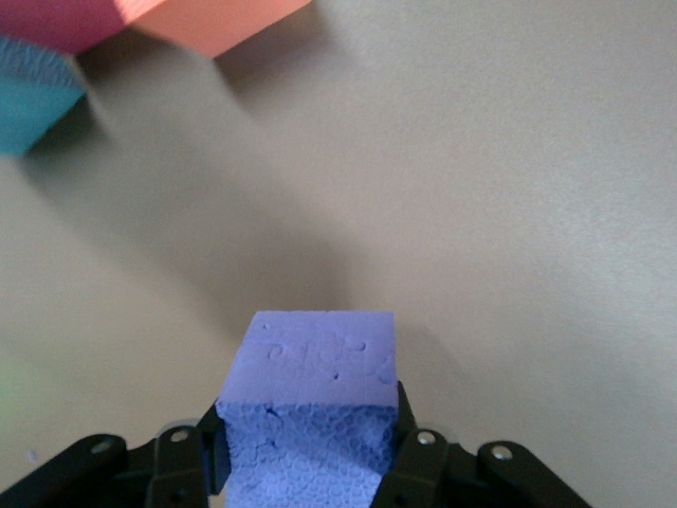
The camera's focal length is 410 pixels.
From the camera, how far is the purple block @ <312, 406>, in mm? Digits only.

124

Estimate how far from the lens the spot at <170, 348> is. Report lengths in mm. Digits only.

256

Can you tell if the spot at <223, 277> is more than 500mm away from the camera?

No.

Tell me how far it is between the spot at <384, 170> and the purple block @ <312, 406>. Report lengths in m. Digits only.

0.124

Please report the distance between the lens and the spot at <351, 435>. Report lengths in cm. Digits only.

12.5

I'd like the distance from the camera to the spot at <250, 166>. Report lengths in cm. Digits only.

21.7

